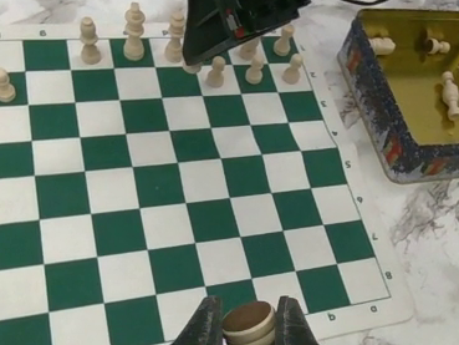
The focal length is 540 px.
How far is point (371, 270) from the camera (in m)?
0.452
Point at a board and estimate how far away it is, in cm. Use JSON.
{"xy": [158, 191], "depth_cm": 43.7}
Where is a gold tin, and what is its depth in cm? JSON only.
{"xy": [433, 147], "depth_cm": 46.3}
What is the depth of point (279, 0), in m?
0.377
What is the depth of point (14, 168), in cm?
41.5
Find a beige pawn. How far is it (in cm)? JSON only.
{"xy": [88, 30], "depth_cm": 45.2}
